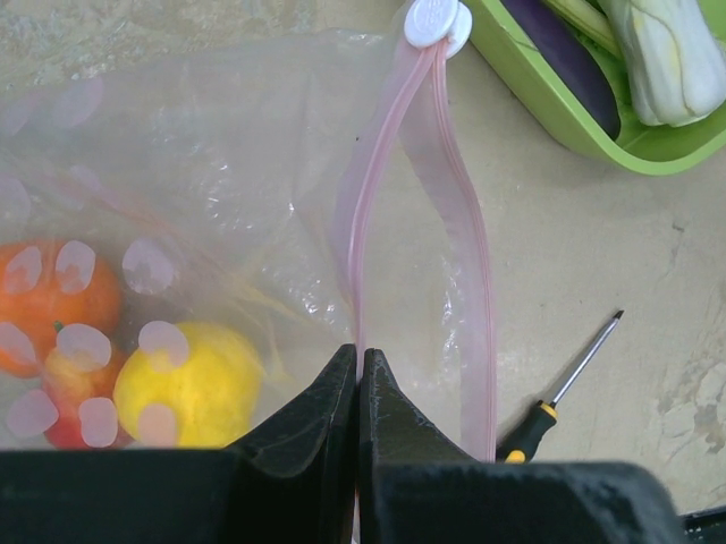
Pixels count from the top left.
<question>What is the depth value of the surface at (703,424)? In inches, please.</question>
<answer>16.2</answer>
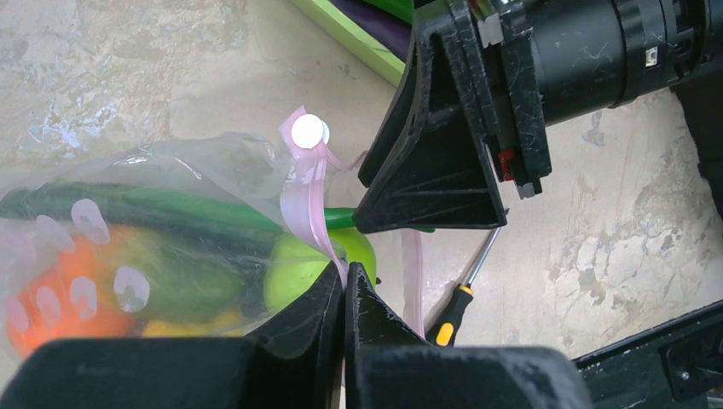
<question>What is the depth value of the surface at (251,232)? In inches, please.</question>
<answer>10.9</answer>
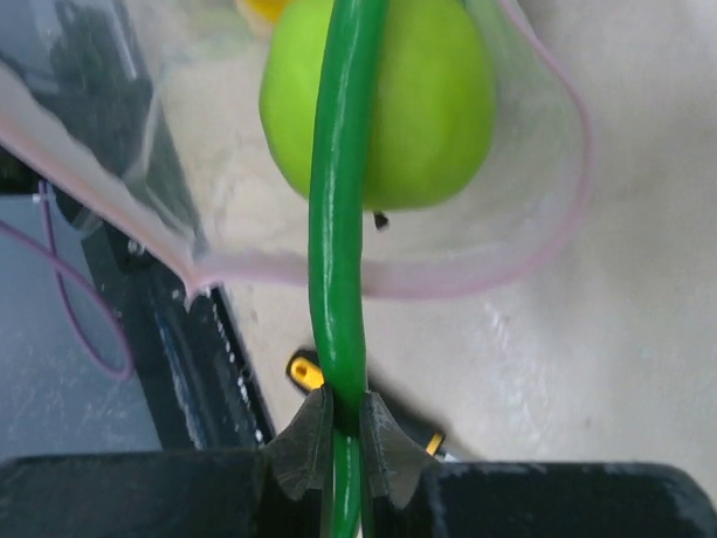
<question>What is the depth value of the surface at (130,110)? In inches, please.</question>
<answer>15.1</answer>
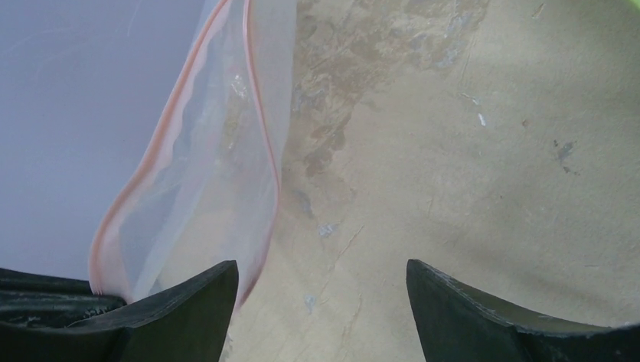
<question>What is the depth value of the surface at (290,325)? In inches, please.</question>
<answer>12.8</answer>
